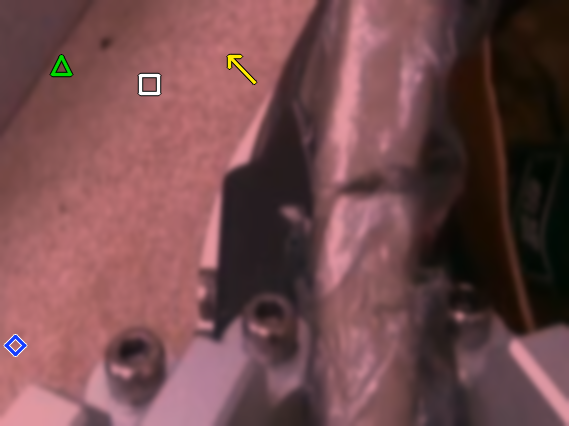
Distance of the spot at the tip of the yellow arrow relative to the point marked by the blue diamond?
213 mm
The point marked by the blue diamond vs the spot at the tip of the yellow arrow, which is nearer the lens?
the point marked by the blue diamond
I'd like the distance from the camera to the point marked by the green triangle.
504 mm
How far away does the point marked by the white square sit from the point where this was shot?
483 mm
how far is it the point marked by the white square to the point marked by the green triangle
79 mm
